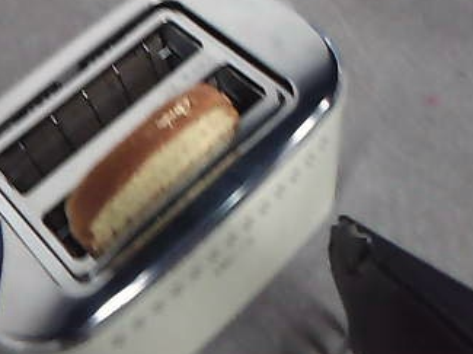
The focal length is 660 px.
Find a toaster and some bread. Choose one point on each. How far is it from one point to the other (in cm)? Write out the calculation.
Toaster: pixel (172, 340), depth ≈ 41.2 cm
Bread: pixel (154, 165), depth ≈ 32.0 cm
Difference in the image plane ≈ 11.7 cm
Depth difference = 41.2 − 32.0 = 9.2 cm
Straight-line distance = √(difference in the image plane² + depth difference²) = √(11.7² + 9.2²) = 14.9 cm
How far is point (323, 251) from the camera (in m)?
0.503
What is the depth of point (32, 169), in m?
0.398
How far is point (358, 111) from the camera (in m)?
0.563
